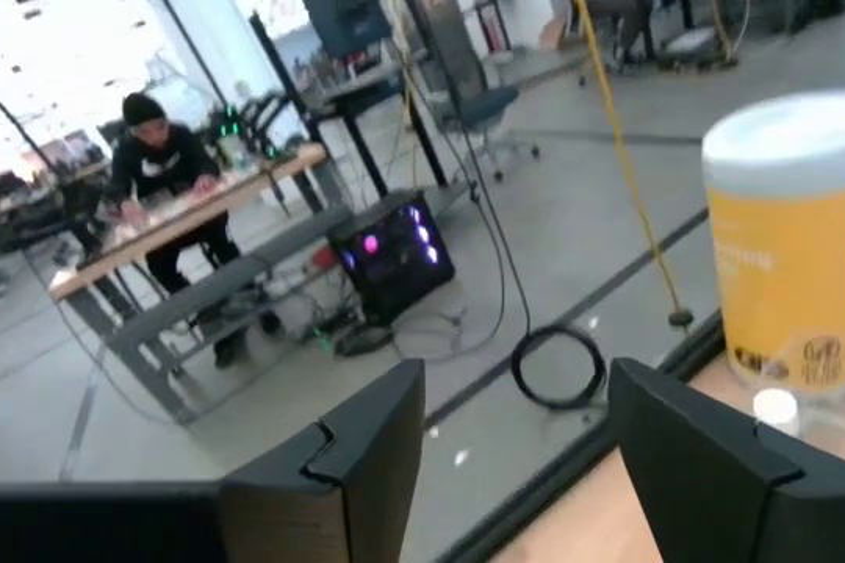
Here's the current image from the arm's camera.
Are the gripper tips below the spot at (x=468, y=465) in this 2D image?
no
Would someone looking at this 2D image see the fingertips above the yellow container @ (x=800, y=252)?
no
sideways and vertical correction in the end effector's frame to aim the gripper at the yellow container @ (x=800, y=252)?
right 0.205 m, down 0.035 m
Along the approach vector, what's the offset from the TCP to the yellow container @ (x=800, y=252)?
0.219 m
